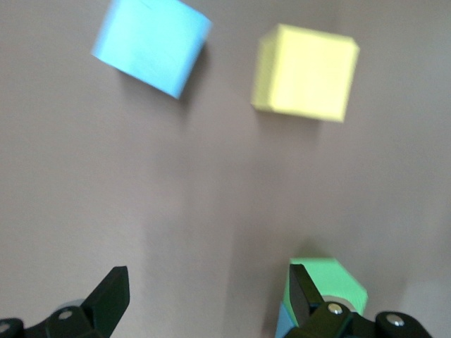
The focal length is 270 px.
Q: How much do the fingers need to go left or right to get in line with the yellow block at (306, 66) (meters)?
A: right by 0.072 m
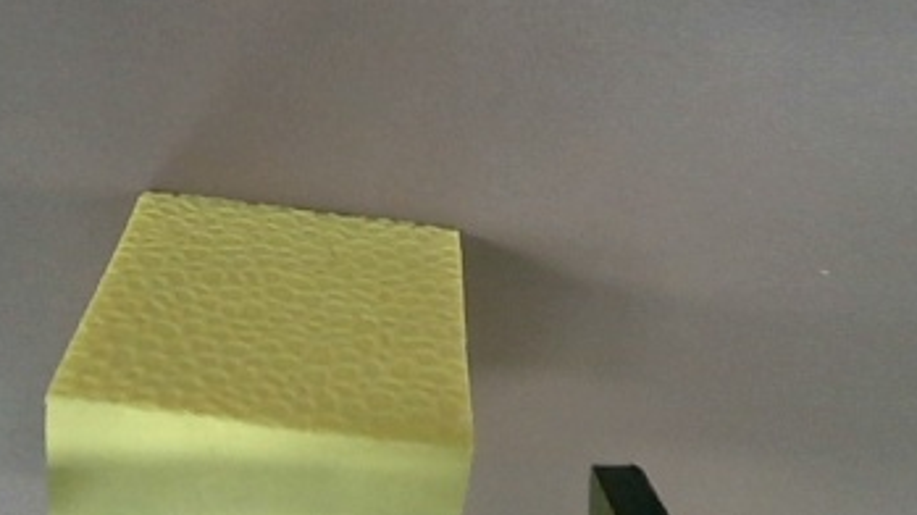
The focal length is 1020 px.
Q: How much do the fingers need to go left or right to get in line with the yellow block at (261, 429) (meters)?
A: left by 0.002 m
